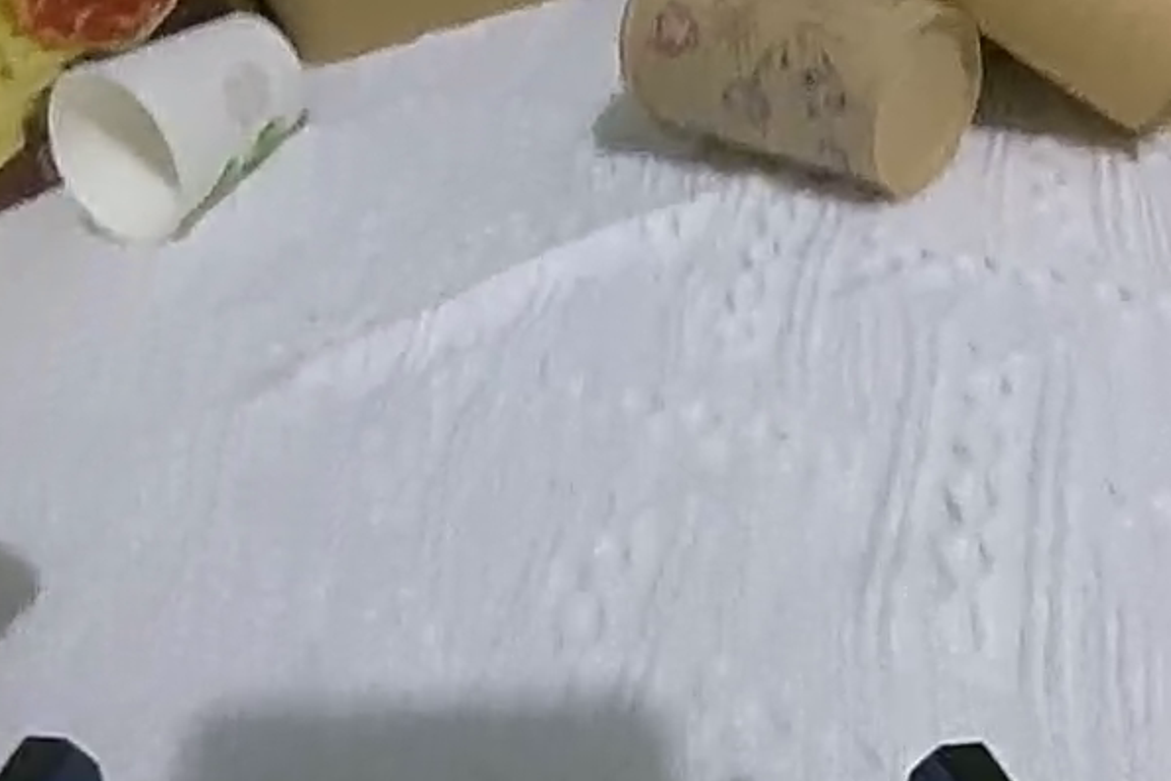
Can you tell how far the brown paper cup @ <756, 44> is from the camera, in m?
0.308 m.

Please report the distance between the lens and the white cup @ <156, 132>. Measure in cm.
43.0 cm.

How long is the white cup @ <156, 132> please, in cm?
9.9 cm.

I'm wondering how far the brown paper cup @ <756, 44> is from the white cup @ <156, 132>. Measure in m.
0.232 m.

